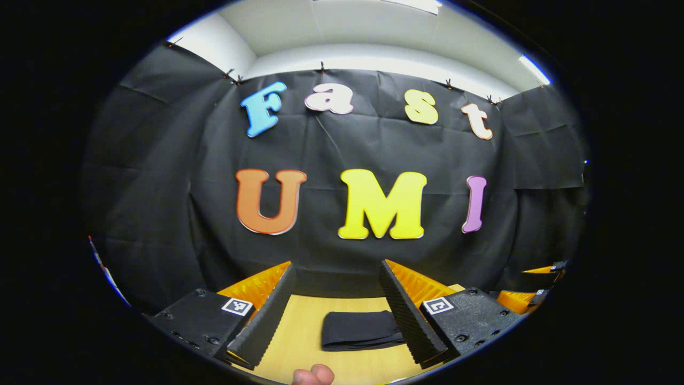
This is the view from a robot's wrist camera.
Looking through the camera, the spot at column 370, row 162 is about 65.5 cm away.
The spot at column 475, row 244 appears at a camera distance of 57.7 cm.
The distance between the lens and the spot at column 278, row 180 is 65.4 cm.
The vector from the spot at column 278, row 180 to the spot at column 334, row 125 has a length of 34.7 cm.
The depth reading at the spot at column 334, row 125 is 66.5 cm.
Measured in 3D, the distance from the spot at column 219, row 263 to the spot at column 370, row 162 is 86.8 cm.
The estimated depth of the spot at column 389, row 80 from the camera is 67.9 cm.
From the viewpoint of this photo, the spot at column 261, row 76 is 67.2 cm away.
